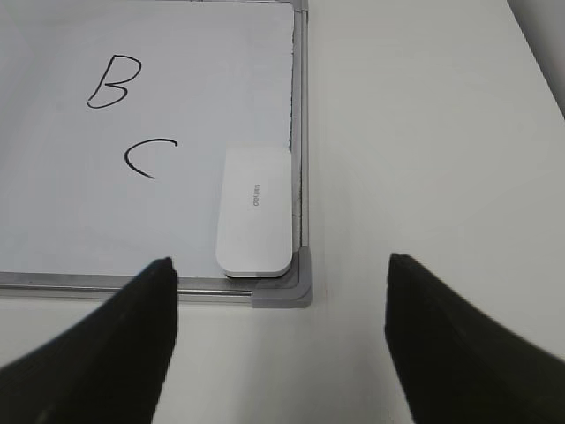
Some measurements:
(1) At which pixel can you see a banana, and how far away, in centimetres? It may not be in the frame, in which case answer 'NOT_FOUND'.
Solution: NOT_FOUND
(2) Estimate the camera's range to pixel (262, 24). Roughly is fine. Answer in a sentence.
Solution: The depth of pixel (262, 24) is 57 cm.
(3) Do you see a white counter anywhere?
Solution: Yes.
